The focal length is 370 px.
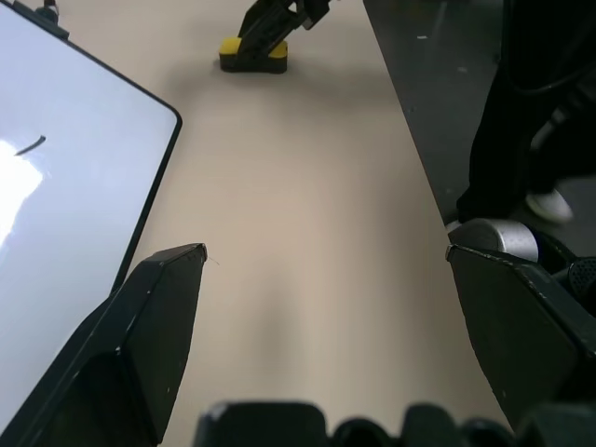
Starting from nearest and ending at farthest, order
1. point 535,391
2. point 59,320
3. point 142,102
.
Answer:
point 535,391
point 59,320
point 142,102

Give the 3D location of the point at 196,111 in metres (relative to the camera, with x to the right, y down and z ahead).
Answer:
(-0.088, -0.100, 0.316)

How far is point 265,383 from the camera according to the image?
181mm

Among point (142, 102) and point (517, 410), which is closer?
point (517, 410)

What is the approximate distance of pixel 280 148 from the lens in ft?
0.967

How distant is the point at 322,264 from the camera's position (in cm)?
22.7

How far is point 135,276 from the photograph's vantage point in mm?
72

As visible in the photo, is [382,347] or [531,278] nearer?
[531,278]

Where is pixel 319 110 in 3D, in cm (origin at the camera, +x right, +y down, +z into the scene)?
(1.9, -10.4, 32.8)

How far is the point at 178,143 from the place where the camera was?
0.290 meters

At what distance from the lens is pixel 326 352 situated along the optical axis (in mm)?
193

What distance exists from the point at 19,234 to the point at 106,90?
0.422ft

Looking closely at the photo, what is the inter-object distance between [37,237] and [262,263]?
0.391ft

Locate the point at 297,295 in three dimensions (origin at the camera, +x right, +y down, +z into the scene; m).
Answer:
(-0.001, 0.040, 0.213)

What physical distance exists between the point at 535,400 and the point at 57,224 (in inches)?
8.50

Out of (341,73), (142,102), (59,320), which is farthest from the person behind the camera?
(341,73)

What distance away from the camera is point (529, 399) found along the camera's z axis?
0.068 m

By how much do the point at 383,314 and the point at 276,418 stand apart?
6.66 inches

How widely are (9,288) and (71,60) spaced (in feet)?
0.558

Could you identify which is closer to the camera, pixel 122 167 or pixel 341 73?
pixel 122 167

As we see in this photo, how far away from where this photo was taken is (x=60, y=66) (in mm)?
245

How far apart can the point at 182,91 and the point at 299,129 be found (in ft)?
0.381

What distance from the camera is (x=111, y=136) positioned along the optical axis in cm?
24.2
